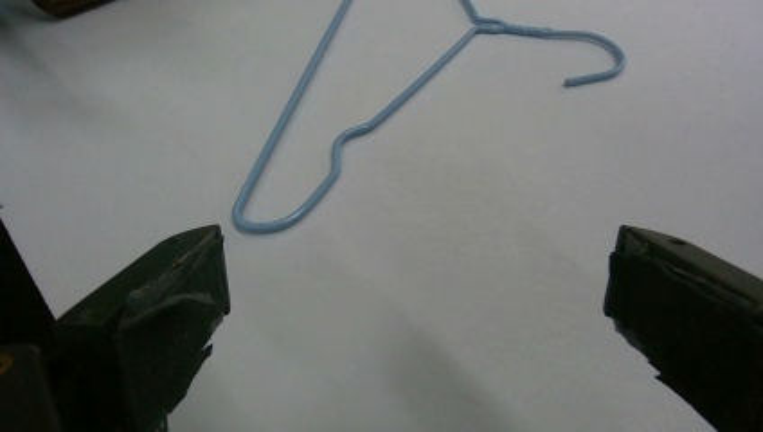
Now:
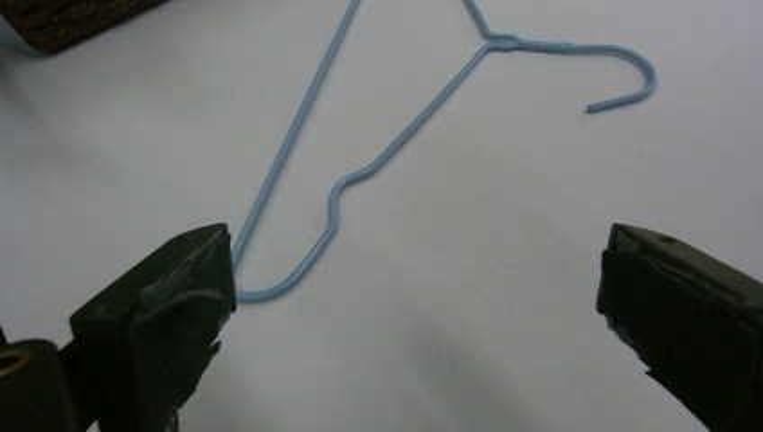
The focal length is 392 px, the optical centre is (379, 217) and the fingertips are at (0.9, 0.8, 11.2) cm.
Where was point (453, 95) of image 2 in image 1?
[445, 67]
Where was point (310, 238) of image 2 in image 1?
[314, 181]
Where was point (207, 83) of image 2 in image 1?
[215, 49]
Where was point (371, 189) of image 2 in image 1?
[371, 142]
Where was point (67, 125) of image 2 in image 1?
[78, 80]
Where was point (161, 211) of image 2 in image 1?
[172, 156]
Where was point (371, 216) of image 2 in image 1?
[371, 165]
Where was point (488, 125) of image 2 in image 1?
[476, 93]
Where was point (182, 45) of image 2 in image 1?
[190, 16]
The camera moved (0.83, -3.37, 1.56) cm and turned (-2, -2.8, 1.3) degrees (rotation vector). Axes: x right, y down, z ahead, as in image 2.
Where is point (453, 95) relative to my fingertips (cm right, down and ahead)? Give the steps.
In image 1: (445, 67)
Lens distortion: small
Without the rotation = (445, 67) rotated by (2, 2.8, -1.3) degrees = (462, 48)
Shift in y = 48 - 95 = -47 px
Pixels from centre = 48 - 217 = -169 px
Depth = (focal length * move down - pixels from centre * move ahead) / shift = (392 * (-3.37) - (-169) * 1.56) / (-47) = (-1321.04 - (-263.64)) / (-47) = -1057.4 / (-47) = 22.5 cm
Right of the camera = (x - centre x) * depth / focal length = (453 - 379) * 22.5 / 392 = 4.2 cm
Down from the camera = (y - centre y) * depth / focal length = (95 - 217) * 22.5 / 392 = -7.0 cm
From the fingertips = (right, down, depth) - fingertips = (4.2, -7.0, 22.5) - (0.9, 0.8, 11.2) = (3.3, -7.8, 11.3) cm
Between the fingers? no
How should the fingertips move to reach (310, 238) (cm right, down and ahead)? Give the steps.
In image 1: (314, 181)
Lens distortion: small
Without the rotation = (314, 181) rotated by (2, 2.8, -1.3) degrees = (332, 169)
Shift in y = 169 - 238 = -69 px
Pixels from centre = 169 - 217 = -48 px
Depth = (focal length * move down - pixels from centre * move ahead) / shift = (392 * (-3.37) - (-48) * 1.56) / (-69) = (-1321.04 - (-74.88)) / (-69) = -1246.16 / (-69) = 18.1 cm
Right of the camera = (x - centre x) * depth / focal length = (310 - 379) * 18.1 / 392 = -3.2 cm
Down from the camera = (y - centre y) * depth / focal length = (238 - 217) * 18.1 / 392 = 1.0 cm
From the fingertips = (right, down, depth) - fingertips = (-3.2, 1.0, 18.1) - (0.9, 0.8, 11.2) = (-4.1, 0.2, 6.9) cm
Between the fingers? no
